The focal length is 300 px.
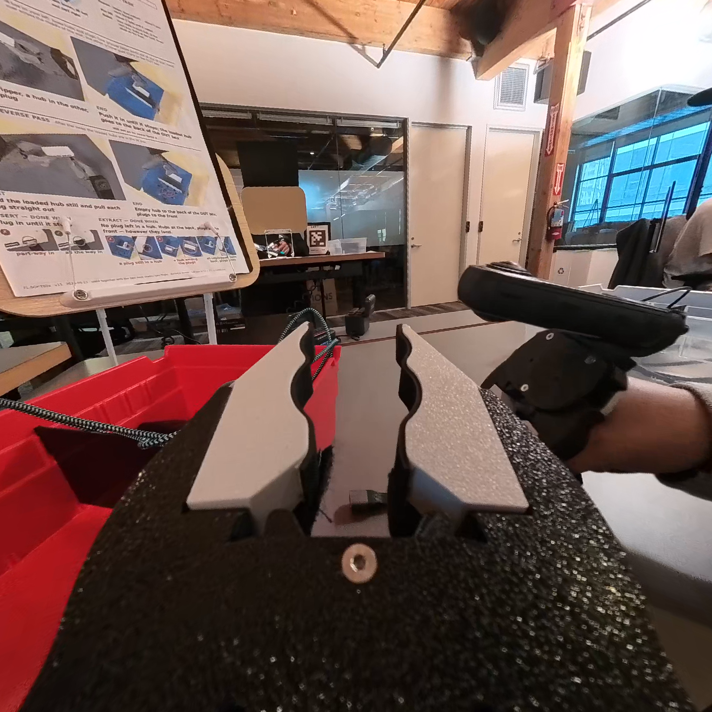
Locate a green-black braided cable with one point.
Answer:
[77, 422]

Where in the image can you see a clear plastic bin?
(635, 296)

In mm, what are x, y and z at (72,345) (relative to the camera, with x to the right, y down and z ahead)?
(-1664, -60, 1751)

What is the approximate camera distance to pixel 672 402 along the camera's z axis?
178 millimetres

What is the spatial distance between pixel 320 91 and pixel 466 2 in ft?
6.282

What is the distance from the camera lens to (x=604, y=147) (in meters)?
4.276

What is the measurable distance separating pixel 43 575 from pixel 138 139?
1.651 ft

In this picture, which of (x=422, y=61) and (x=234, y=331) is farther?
(x=422, y=61)

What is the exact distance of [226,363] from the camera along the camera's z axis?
0.341 m

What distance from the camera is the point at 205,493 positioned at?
0.209 ft

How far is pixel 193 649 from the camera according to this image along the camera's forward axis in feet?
0.134

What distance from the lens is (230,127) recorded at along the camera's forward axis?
332.3 centimetres

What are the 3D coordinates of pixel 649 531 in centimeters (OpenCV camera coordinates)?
(20.7, 12.4, 21.1)

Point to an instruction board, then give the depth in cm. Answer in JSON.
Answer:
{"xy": [115, 154], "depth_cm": 39.1}

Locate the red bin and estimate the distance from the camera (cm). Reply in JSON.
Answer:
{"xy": [96, 404], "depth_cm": 26.8}

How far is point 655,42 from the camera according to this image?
3.278 meters

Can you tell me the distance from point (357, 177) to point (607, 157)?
3694mm

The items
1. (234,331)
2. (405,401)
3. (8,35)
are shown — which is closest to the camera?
(405,401)

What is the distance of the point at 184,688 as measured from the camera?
0.038 metres

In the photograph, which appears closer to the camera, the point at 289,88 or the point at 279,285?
the point at 279,285

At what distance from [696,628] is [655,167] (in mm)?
6014
